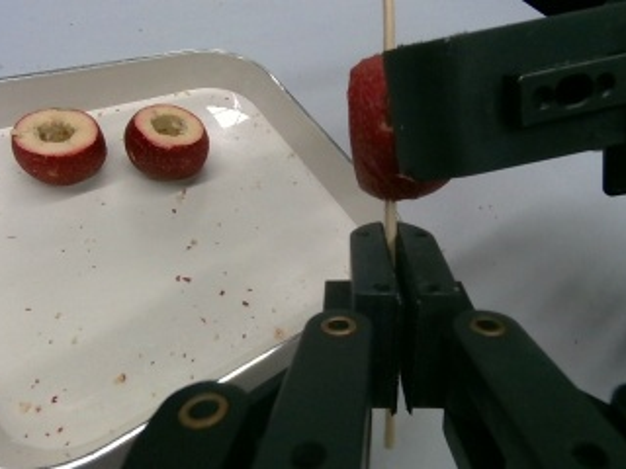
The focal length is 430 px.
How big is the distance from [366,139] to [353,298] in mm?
30

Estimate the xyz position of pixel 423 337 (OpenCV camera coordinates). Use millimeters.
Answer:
(20, 18, 73)

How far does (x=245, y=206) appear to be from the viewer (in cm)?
18.0

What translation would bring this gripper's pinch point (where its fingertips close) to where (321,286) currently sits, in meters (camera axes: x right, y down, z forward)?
(-0.015, 0.012, 0.051)

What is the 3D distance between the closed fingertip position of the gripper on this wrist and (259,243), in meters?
0.07

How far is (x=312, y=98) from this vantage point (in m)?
0.24

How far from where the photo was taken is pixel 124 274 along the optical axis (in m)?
0.15

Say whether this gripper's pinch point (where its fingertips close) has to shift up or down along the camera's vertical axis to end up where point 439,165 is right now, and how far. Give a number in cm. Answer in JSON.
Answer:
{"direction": "up", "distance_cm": 2.0}

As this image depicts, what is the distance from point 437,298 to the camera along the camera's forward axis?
7.2cm

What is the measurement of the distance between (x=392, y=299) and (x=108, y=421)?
0.317 feet

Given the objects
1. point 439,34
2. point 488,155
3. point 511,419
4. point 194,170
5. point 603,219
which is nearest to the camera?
point 511,419

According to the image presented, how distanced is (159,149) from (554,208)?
19.9 cm

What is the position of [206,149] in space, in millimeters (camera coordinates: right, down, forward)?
(-43, -35, 177)

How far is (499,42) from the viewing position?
0.218 feet

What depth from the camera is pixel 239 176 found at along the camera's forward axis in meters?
0.19

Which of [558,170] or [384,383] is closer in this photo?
[384,383]

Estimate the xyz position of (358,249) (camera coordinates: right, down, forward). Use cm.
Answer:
(1.0, 0.3, 9.2)

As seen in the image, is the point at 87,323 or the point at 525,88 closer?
the point at 525,88

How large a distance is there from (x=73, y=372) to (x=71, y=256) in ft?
0.14

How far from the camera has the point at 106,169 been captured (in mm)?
178

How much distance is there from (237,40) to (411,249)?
218 mm

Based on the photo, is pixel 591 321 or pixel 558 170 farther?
pixel 558 170

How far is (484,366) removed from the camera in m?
0.06

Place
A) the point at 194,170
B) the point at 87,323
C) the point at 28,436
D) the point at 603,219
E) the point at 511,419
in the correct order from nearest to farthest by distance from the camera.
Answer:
the point at 511,419 < the point at 28,436 < the point at 87,323 < the point at 194,170 < the point at 603,219

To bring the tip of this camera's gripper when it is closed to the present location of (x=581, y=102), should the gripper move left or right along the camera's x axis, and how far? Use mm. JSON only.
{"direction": "right", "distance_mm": 26}

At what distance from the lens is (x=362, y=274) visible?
0.08 m

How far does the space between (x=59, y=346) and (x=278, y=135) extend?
127 mm
